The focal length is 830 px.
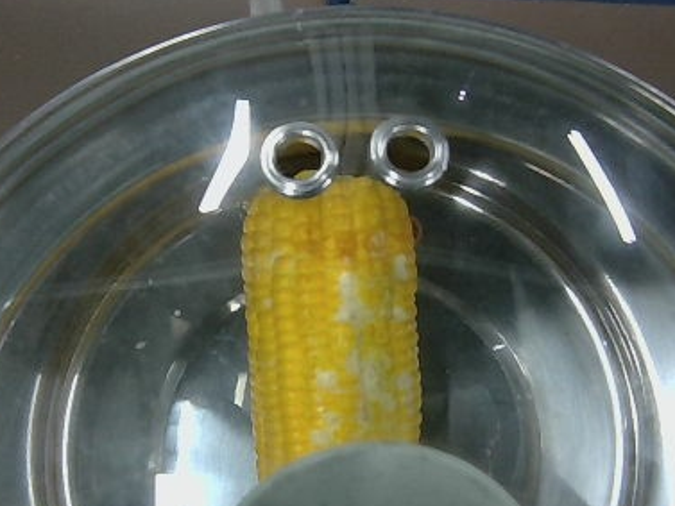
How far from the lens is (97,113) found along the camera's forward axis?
0.186 m

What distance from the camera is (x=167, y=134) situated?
194 mm

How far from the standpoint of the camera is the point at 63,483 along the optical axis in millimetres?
222

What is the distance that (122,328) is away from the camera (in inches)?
8.98

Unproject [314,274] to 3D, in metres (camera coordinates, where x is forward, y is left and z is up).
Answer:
(0.228, 0.006, -0.006)

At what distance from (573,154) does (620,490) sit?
0.319 feet

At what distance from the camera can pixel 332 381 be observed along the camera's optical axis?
0.748 ft

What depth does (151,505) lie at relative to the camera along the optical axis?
0.804 feet

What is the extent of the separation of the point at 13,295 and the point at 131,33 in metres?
0.162

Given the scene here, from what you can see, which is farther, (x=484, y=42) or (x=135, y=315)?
(x=135, y=315)

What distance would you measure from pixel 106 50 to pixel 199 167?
143 millimetres

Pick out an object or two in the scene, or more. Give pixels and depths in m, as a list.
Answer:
- lid [640,413]: 0.225 m
- corn [335,324]: 0.228 m

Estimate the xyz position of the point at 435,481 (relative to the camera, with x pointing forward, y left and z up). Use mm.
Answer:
(142, -17, -40)

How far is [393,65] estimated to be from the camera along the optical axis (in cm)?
19.4

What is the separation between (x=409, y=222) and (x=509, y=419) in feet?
0.227

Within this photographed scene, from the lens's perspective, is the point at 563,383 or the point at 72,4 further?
the point at 72,4

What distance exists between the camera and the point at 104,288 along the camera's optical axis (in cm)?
21.3

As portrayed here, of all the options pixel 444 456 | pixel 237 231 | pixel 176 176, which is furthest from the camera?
pixel 237 231
